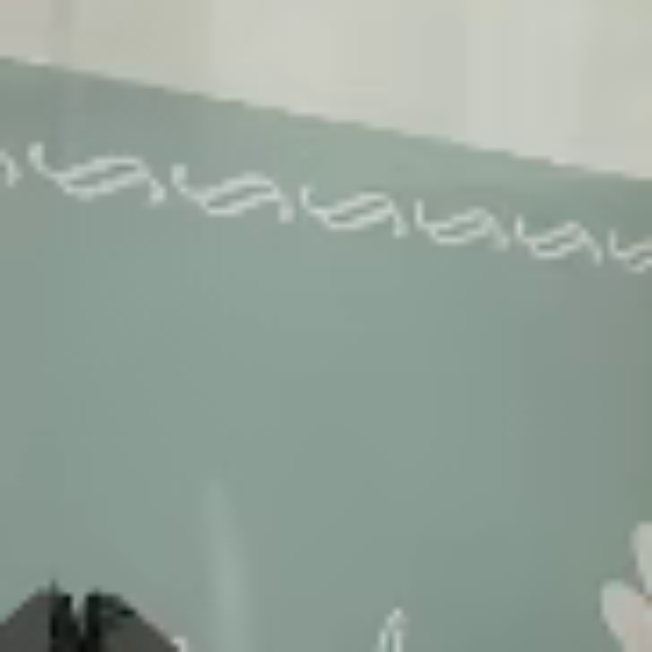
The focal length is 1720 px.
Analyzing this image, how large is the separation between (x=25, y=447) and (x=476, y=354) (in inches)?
5.01

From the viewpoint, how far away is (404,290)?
38.8 centimetres

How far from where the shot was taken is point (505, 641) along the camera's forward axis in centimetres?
41.5

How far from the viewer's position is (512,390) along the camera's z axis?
1.360ft

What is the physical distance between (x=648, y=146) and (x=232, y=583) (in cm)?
16.9

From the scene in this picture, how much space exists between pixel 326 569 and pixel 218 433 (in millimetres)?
44

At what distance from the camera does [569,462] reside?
1.413 feet

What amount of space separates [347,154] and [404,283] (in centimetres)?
3.3

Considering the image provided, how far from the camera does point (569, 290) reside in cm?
42.9

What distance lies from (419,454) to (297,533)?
40 mm

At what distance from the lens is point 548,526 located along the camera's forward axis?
426 millimetres

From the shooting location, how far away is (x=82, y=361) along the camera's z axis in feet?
1.07

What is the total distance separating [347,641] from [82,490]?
8.2 cm

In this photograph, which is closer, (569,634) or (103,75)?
(103,75)

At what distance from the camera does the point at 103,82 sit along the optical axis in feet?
1.07

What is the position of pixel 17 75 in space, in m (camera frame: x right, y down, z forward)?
(-0.056, -0.046, 0.314)

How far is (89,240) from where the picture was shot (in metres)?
0.33

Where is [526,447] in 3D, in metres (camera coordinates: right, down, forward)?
(0.047, 0.029, 0.419)

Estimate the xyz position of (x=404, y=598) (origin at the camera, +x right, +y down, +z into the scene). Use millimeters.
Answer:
(18, 61, 390)
